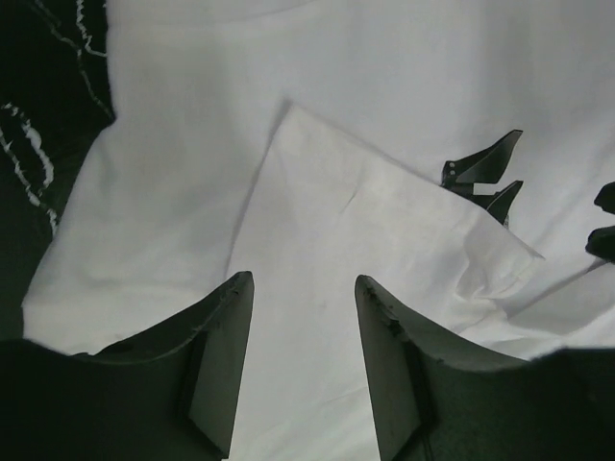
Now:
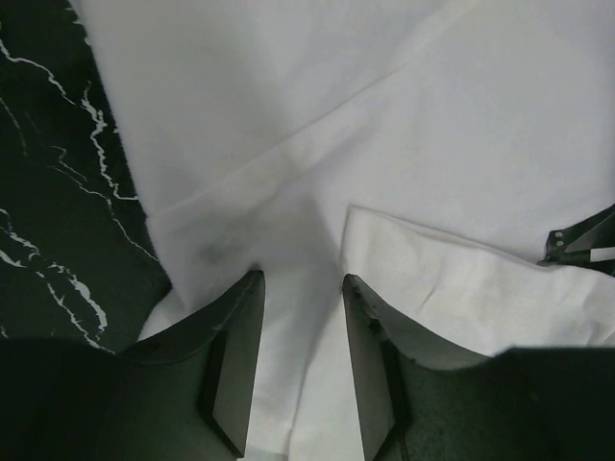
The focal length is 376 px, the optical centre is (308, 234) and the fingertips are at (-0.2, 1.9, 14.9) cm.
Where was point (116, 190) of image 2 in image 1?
[89, 43]
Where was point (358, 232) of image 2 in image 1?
[295, 128]
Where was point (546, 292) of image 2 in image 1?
[443, 216]
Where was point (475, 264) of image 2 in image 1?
[388, 176]
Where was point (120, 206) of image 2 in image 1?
[89, 58]
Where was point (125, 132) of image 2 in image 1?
out of view
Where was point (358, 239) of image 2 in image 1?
[294, 134]
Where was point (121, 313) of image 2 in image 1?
[69, 164]
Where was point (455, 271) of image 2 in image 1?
[373, 180]
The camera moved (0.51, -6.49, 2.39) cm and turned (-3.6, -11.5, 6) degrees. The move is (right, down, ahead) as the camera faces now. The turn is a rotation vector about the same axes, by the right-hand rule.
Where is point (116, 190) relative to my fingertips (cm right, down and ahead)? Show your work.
Same point in image 1: (89, 43)
Lens distortion: small
Without the rotation = (89, 43) rotated by (3.6, 11.5, -6) degrees = (158, 51)
Parallax in y = 51 - 190 = -139 px
Pixels from centre = 51 - 234 = -183 px
Depth = (focal length · move down - pixels from centre · move ahead) / parallax = (376 · (-6.49) - (-183) · 2.39) / (-139) = (-2440.24 - (-437.37)) / (-139) = -2002.87 / (-139) = 14.4 cm
Right of the camera = (x - centre x) · depth / focal length = (116 - 308) · 14.4 / 376 = -7.4 cm
Down from the camera = (y - centre y) · depth / focal length = (190 - 234) · 14.4 / 376 = -1.7 cm
Offset = (right, down, depth) - fingertips = (-7.4, -1.7, 14.4) - (-0.2, 1.9, 14.9) = (-7.2, -3.6, -0.5) cm
Between the fingers? no
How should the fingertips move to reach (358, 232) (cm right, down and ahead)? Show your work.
Same point in image 1: (295, 128)
Lens distortion: small
Without the rotation = (295, 128) rotated by (3.6, 11.5, -6) degrees = (359, 99)
Parallax in y = 99 - 232 = -133 px
Pixels from centre = 99 - 234 = -135 px
Depth = (focal length · move down - pixels from centre · move ahead) / parallax = (376 · (-6.49) - (-135) · 2.39) / (-133) = (-2440.24 - (-322.65)) / (-133) = -2117.59 / (-133) = 15.9 cm
Right of the camera = (x - centre x) · depth / focal length = (358 - 308) · 15.9 / 376 = 2.1 cm
Down from the camera = (y - centre y) · depth / focal length = (232 - 234) · 15.9 / 376 = -0.1 cm
Offset = (right, down, depth) - fingertips = (2.1, -0.1, 15.9) - (-0.2, 1.9, 14.9) = (2.3, -2.0, 1.0) cm
Between the fingers? no
